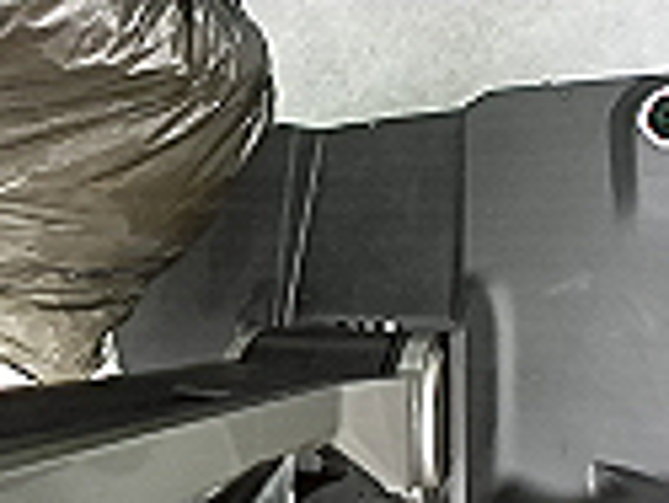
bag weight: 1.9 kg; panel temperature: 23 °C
(1) Of the point at 93,104 and the point at 136,420, which lies nearer to the camera? Answer in JSON.
Solution: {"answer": "point at 136,420"}
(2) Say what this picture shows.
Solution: It shows a blurry close-up of a shiny, wrinkled brownish bag beside dark grey panels, with a black and grey-beige part reaching in from the lower left.
(3) Work out how far the point at 200,404 is from the camera's viewpoint. (Unit: millimeters) Answer in JSON.
Solution: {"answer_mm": 198}
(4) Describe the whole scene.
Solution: A wrinkled, glossy brownish bag fills the upper left, next to dark grey molded panels that cover much of the middle and right. A pale speckled surface runs along the top, and a long black and grey-beige part crosses the lower left. Part of a round object with a white rim and a dark center shows at the right edge.
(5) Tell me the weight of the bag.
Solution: 1.9 kg
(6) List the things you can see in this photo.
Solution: A shiny brownish plastic bag, dark grey molded panels, a pale speckled surface, a black and grey-beige arm-like part, and part of a round object with a white rim.
(7) What's the camera's distance to the filled trash bag near 88,147? (Unit: millimeters) Answer in JSON.
Solution: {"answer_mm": 287}
